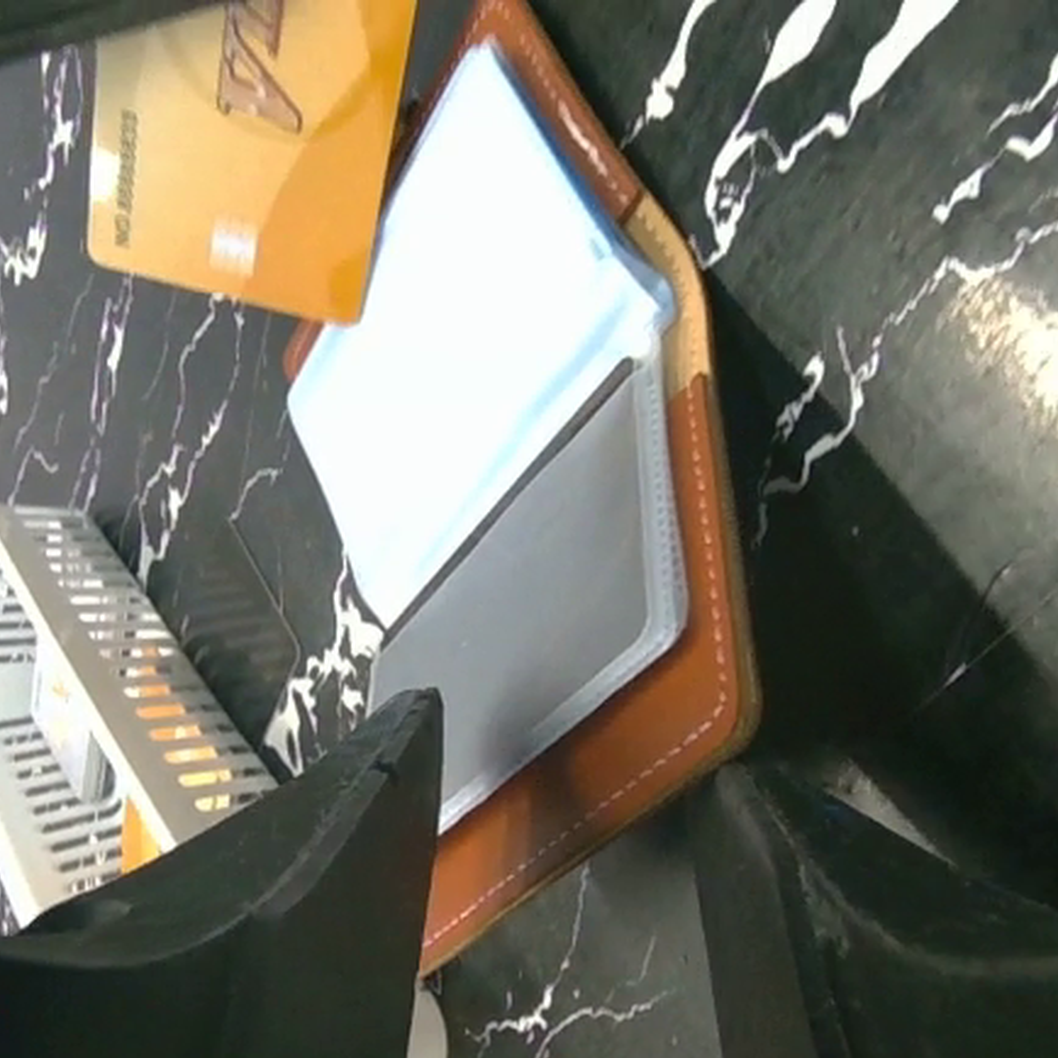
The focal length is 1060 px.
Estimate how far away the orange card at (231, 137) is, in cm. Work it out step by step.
True size: about 5.4 cm
Edges: (92, 113), (385, 165)
Apparent size = sqrt((385 - 92)^2 + (165 - 113)^2) = 298 px
Depth = focal length * true size / apparent size = 1060 * 5.4 / 298 = 19.2 cm
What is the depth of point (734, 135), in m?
0.16
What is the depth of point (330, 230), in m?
0.21
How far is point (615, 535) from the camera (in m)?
0.14
